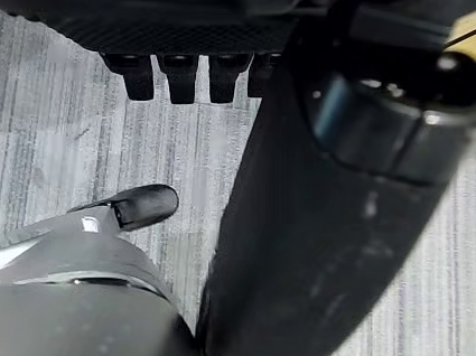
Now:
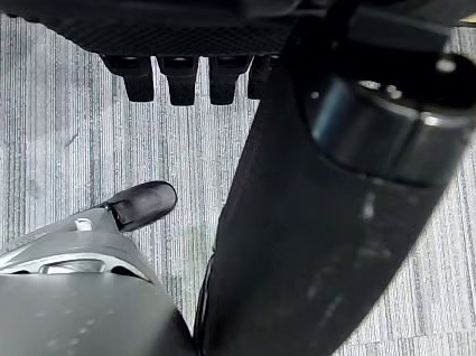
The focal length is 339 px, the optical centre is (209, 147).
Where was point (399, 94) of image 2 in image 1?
on the gripper
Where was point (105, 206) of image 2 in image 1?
[108, 204]
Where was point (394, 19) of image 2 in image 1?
on the gripper
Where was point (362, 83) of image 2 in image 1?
on the gripper
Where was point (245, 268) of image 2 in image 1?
on the gripper
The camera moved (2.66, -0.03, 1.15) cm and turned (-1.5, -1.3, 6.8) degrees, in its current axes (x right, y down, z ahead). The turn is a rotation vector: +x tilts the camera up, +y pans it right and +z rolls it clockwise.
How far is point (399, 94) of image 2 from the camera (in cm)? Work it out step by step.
In image 1: it moves with the camera, so can't triangulate
Estimated depth ≈ 4.4 cm
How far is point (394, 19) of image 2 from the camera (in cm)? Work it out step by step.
In image 1: it moves with the camera, so can't triangulate
Estimated depth ≈ 5.0 cm
